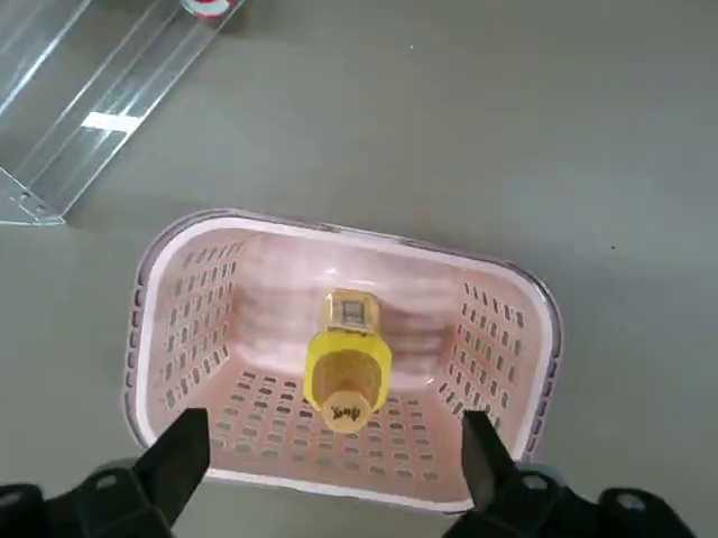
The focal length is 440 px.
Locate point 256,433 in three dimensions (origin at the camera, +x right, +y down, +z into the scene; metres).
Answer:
(-0.089, 0.135, 0.371)

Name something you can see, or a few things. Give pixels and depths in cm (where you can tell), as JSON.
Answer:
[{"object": "yellow bottle", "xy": [349, 363], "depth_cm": 28.8}, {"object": "pink basket", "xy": [264, 447], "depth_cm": 35.5}, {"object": "red-white bottle", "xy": [211, 6]}]

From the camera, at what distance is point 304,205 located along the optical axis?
1.501ft

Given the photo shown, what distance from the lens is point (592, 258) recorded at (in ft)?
1.563

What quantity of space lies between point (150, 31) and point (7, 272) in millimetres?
294

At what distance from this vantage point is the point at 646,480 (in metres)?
0.524

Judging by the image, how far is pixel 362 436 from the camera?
1.304ft

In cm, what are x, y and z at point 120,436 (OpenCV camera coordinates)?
(-27.5, 18.5, 49.4)

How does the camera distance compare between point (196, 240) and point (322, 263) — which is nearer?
point (196, 240)

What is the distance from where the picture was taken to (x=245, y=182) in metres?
0.451

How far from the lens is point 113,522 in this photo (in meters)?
0.079

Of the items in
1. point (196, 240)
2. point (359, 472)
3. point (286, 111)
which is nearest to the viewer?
point (196, 240)

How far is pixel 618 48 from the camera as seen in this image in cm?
44.0

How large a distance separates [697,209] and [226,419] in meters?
0.532

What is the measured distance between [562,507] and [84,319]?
51.2 cm

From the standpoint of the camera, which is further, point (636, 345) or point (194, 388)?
point (636, 345)

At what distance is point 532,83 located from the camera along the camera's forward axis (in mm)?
444

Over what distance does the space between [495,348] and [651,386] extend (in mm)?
266
